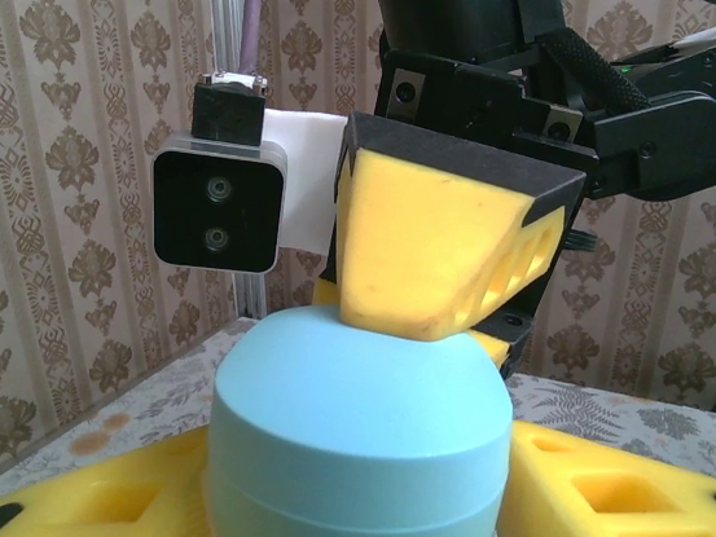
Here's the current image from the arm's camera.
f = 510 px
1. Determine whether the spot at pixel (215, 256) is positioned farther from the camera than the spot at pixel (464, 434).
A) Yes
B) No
A
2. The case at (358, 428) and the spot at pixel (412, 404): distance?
0.8 cm.
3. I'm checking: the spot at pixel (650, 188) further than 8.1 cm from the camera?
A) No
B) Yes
B
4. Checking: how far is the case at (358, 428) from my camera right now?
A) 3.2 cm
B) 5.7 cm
B
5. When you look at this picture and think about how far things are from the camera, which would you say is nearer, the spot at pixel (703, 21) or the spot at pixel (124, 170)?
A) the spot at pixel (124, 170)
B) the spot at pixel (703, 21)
B
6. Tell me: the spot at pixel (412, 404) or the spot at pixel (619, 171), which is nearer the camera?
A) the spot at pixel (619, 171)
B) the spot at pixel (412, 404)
B
